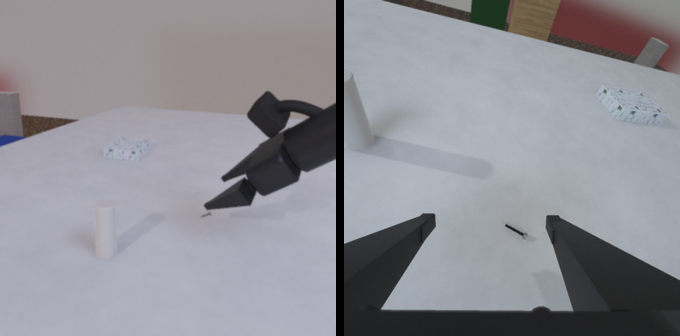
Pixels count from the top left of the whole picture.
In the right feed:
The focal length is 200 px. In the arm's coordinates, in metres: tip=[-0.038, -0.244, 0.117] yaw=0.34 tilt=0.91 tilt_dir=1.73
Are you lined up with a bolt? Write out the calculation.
Bolt: at (518, 231)
Spot straight below the gripper: (478, 252)
Error right in the picture ≈ 0.031 m
Error up in the picture ≈ 0.020 m
Picture right, in the arm's axes = (cos(yaw), sin(yaw)) = (cos(0.34), sin(0.34)) = (0.943, 0.333)
Picture up, in the arm's axes = (-sin(yaw), cos(yaw)) = (-0.333, 0.943)
Move = error right × picture right + error up × picture up = 0.031 × (0.943, 0.333) + 0.020 × (-0.333, 0.943) = (0.023, 0.029) m
Goal = tip + move = (-0.038, -0.244) + (0.023, 0.029) = (-0.015, -0.215) m
Distance to move = √(0.023² + 0.029²) = 0.037 m
Lined up (within 0.02 m)? 0.037 ≥ 0.02, so no
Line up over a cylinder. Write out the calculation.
Cylinder: at (355, 117)
Spot straight below the gripper: (478, 252)
Error right in the picture ≈ -0.120 m
Error up in the picture ≈ 0.089 m
Picture right, in the arm's axes = (cos(yaw), sin(yaw)) = (cos(0.34), sin(0.34)) = (0.943, 0.333)
Picture up, in the arm's axes = (-sin(yaw), cos(yaw)) = (-0.333, 0.943)
Move = error right × picture right + error up × picture up = -0.120 × (0.943, 0.333) + 0.089 × (-0.333, 0.943) = (-0.143, 0.044) m
Goal = tip + move = (-0.038, -0.244) + (-0.143, 0.044) = (-0.181, -0.200) m
Distance to move = √((-0.143)² + 0.044²) = 0.150 m
Lined up before the move (within 0.02 m)? 0.150 ≥ 0.02, so no
